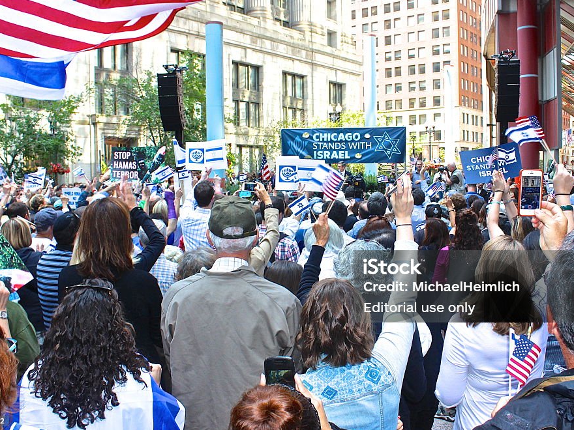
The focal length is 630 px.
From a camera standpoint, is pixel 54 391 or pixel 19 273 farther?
pixel 19 273

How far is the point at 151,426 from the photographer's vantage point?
2593mm

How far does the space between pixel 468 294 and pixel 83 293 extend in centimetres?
193

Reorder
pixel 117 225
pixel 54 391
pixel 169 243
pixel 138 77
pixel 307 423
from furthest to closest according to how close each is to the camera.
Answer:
1. pixel 138 77
2. pixel 169 243
3. pixel 117 225
4. pixel 54 391
5. pixel 307 423

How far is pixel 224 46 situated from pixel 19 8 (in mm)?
47799

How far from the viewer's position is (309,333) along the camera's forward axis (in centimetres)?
272

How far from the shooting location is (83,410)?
2484 millimetres

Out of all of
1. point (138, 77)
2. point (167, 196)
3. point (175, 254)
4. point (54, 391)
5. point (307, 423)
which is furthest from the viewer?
point (138, 77)

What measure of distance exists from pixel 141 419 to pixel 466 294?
1771 millimetres

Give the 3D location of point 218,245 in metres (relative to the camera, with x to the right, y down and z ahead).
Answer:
(-0.38, 0.17, 3.43)

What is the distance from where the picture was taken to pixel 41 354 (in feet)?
8.62

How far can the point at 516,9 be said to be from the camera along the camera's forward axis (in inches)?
833

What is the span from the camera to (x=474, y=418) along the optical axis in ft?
10.8

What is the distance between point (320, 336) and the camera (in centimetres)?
266

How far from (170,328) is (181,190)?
274 inches

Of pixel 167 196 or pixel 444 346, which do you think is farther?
pixel 167 196

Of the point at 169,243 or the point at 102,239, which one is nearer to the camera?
the point at 102,239

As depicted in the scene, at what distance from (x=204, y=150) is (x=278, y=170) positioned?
1460mm

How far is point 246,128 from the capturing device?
182ft

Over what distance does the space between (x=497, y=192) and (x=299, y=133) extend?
23.2 ft

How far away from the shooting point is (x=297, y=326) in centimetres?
328

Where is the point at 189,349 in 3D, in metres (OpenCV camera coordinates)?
(-0.50, 0.69, 3.22)

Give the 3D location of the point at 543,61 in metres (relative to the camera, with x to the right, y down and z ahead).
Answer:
(7.98, -4.77, 19.43)
